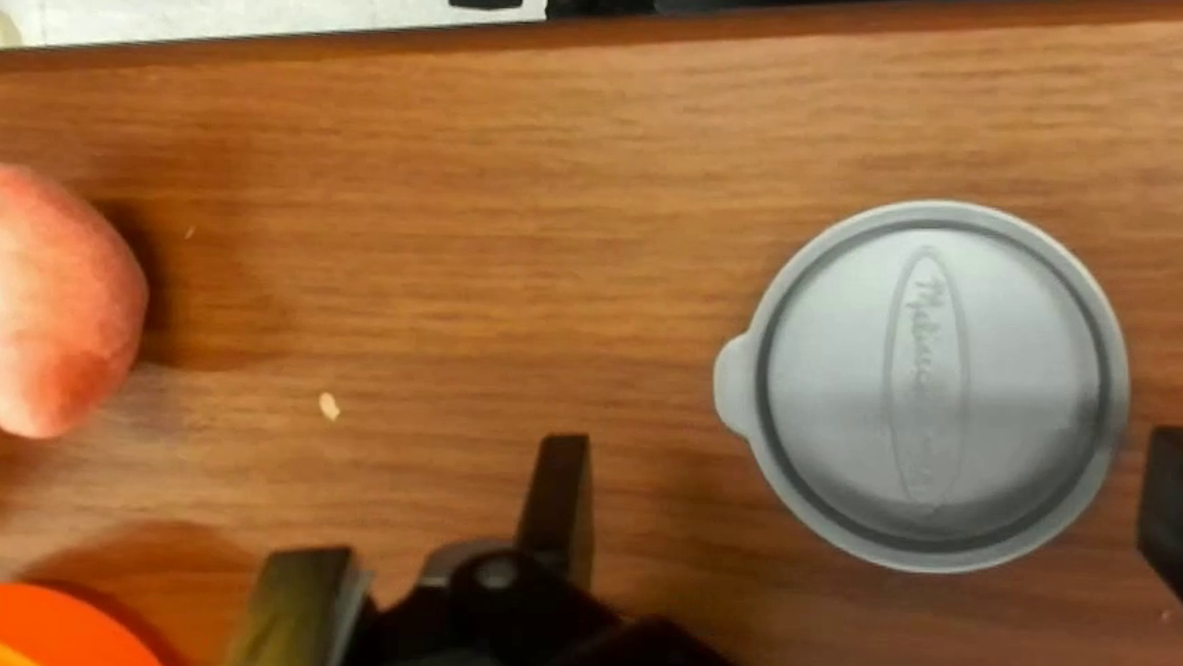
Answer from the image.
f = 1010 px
The physical width of the lid at x=919, y=377 comes out to 65 millimetres.
